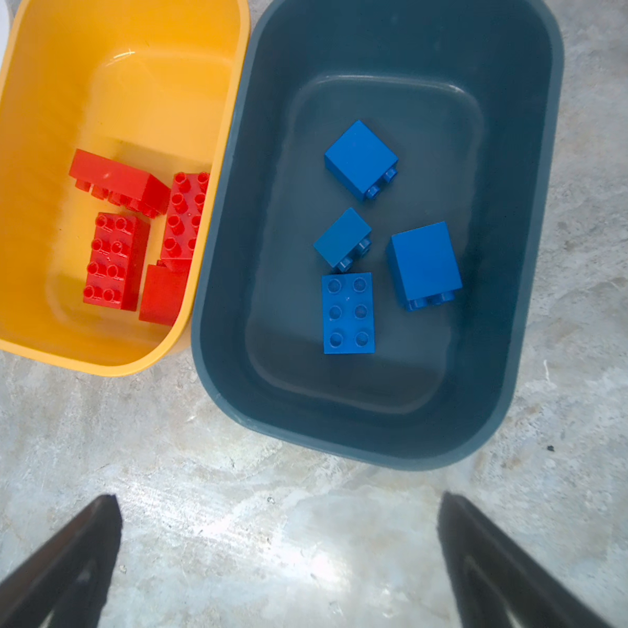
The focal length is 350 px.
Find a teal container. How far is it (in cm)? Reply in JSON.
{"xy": [447, 73], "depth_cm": 23.4}
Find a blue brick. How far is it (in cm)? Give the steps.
Location: (349, 332)
Endpoints: (323, 314), (372, 313)
Apparent size = √((372 − 323)² + (314 − 313)²) = 49 px
Real size ≈ 3.1 cm
Distance = focal length × real size / apparent size = 350 × 3.1 / 49 = 22.1 cm
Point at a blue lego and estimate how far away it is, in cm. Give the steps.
Location: (360, 160)
Endpoints: (338, 139), (384, 184)
Apparent size = √((384 − 338)² + (184 − 139)²) = 64 px
Real size ≈ 4.2 cm
Distance = focal length × real size / apparent size = 350 × 4.2 / 64 = 23.0 cm
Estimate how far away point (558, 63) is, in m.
0.17
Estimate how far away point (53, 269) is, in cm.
27.9
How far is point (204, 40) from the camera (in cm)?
26.2
